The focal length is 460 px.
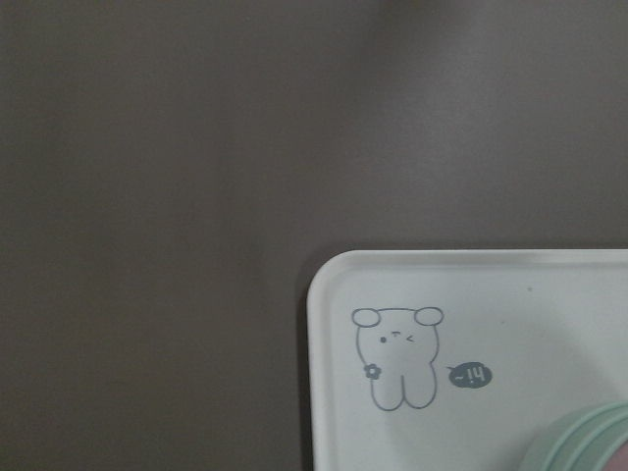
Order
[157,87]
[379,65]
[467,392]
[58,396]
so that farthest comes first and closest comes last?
[379,65] → [157,87] → [467,392] → [58,396]

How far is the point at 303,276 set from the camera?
0.956ft

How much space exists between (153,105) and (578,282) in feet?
1.015

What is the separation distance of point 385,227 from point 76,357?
0.206 metres

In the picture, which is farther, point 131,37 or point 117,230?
point 131,37

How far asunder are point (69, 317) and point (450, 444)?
244 millimetres

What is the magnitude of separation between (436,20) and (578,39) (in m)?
0.113

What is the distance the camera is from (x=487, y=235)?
1.015 ft

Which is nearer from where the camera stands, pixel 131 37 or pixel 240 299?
pixel 240 299

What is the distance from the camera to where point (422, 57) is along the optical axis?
0.332 metres

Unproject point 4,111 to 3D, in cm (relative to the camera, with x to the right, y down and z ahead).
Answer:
(-20.0, -8.2, 29.4)

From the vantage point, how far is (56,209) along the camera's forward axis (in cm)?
28.5

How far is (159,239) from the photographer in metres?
0.287

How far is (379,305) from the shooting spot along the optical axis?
0.292 m

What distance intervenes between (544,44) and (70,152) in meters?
0.347

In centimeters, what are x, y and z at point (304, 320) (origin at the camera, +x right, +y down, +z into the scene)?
(-0.6, 5.1, 28.6)

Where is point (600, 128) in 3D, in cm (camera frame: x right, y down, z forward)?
(21.1, -8.1, 33.6)

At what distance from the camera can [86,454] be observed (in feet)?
0.849

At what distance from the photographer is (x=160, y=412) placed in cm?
26.7

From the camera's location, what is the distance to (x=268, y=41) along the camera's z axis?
322mm

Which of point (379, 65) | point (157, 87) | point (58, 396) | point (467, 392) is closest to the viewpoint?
point (58, 396)

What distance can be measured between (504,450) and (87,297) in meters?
0.272
